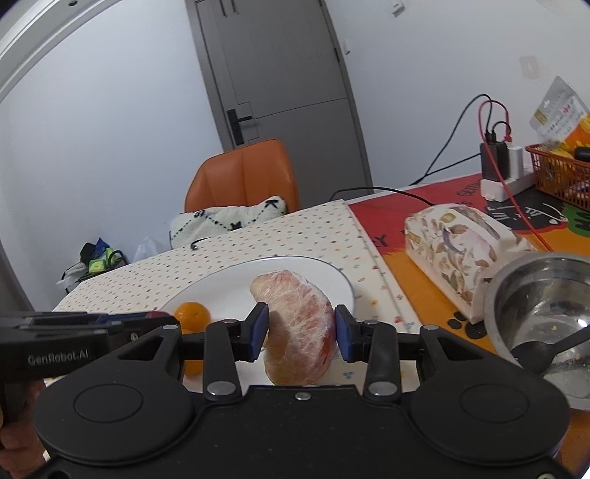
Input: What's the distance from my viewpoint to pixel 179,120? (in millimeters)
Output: 1519 millimeters
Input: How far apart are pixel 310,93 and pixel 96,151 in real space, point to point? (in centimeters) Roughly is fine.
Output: 155 centimeters
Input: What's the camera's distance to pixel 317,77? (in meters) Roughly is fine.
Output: 1.52 meters
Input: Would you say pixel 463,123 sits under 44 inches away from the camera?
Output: yes
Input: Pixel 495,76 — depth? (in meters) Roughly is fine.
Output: 0.48 meters
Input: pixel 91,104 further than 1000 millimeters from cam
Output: yes
